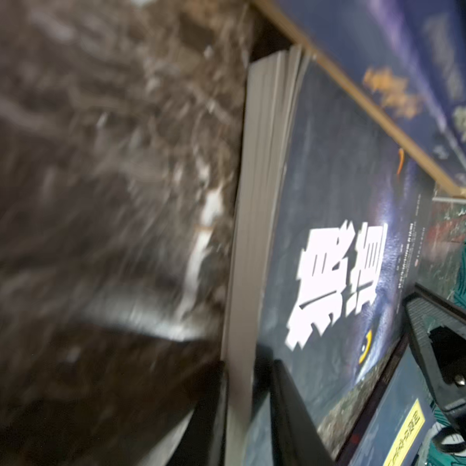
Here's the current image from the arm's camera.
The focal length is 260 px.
Query: If the labelled navy book @ (333,196) were packed so it is in the same image column as the yellow label @ (414,421), would that mean pushing it right?
Result: Yes
Query: If two balls were rolled at equal speed straight from the camera, one to the yellow label @ (414,421) and one to the labelled navy book @ (333,196), which object would be hit later, the labelled navy book @ (333,196) or the yellow label @ (414,421)?
Result: The yellow label
Query: Counting pixel rows from the top of the image, which of the labelled navy book @ (333,196) or the yellow label @ (414,421) has the higher row index?
Result: The yellow label
Query: Which direction, right or left, would the yellow label @ (414,421) need to go to end up on the other side of the labelled navy book @ (333,196) as seen by the camera?
Result: Left
